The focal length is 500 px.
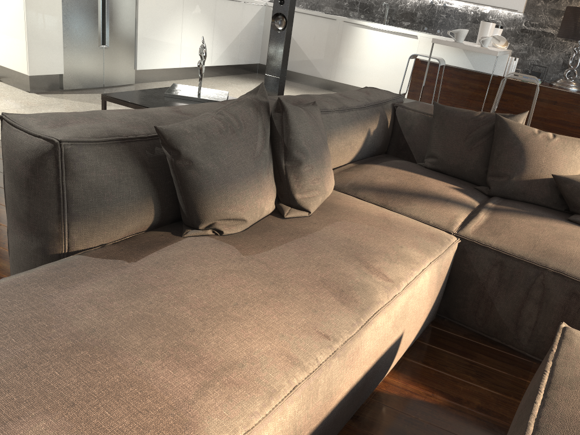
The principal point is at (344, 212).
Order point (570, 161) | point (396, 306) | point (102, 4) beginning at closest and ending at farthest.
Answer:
point (396, 306)
point (570, 161)
point (102, 4)

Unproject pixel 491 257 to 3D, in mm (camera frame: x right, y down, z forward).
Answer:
(540, 165, 1836)

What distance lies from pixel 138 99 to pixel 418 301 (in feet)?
5.01

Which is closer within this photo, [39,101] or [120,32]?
[39,101]

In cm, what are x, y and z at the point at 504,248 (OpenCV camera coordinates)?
(59, 13, 184)

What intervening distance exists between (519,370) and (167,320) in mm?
1318

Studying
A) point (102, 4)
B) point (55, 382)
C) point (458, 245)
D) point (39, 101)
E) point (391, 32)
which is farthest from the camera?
point (391, 32)

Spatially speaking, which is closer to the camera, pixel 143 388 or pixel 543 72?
pixel 143 388

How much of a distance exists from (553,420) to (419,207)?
3.66 feet

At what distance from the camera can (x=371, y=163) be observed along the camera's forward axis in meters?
2.42

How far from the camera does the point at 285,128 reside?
160 centimetres

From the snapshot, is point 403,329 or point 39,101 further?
point 39,101

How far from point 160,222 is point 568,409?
1172 millimetres

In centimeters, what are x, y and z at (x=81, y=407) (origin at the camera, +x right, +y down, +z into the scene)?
(-43, 32, 82)

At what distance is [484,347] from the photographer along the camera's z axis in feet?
6.28

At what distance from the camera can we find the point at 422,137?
2690 millimetres

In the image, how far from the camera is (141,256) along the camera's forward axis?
128cm

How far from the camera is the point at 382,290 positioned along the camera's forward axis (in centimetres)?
138

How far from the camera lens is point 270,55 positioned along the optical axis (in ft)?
8.89

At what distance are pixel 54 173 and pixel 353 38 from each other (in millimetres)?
6037

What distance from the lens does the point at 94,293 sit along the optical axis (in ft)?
3.60

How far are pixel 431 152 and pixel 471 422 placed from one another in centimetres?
137

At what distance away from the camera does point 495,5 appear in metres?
6.38
